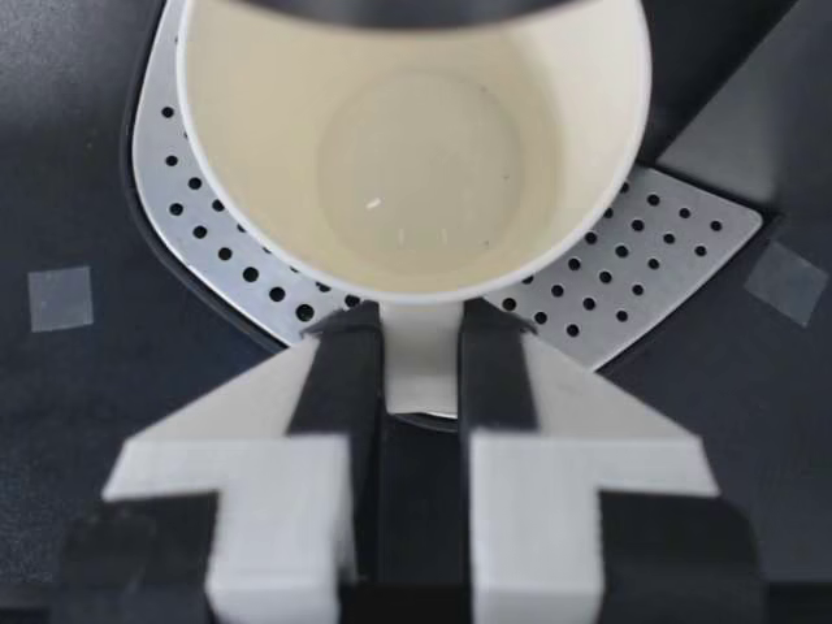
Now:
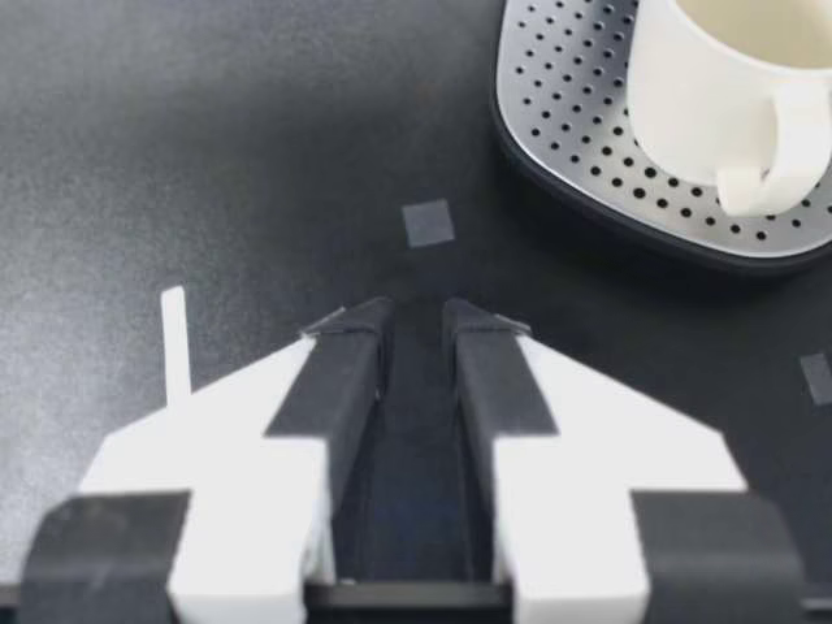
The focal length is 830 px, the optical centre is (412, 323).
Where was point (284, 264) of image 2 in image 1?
out of view
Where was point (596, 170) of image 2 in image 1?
[253, 270]
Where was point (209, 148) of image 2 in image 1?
out of view
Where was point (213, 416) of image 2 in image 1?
on the gripper
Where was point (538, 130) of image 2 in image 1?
[180, 206]
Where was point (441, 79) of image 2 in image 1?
[104, 89]
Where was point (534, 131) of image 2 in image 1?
[176, 206]
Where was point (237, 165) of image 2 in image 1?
out of view
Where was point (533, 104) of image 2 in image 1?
[178, 166]
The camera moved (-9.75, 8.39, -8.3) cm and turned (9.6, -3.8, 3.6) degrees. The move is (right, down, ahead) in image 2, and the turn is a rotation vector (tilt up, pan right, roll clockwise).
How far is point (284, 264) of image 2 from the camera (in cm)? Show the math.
In image 1: out of view, so can't triangulate
Estimated depth ≈ 34.1 cm
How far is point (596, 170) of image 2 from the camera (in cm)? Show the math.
In image 1: (253, 270)
Lens distortion: small
Corrected for the turn = (253, 270) rotated by (-9.6, 3.8, -3.6) degrees = (310, 418)
Disparity in x = 310 − 596 = -286 px
Pixels from centre = 310 − 412 = -102 px
Depth = (focal length × move right − pixels from centre × move ahead) / disparity = (830 × (-9.75) − (-102) × (-8.3)) / (-286) = (-8092.5 − 846.6) / (-286) = -8939.1 / (-286) = 31.3 cm
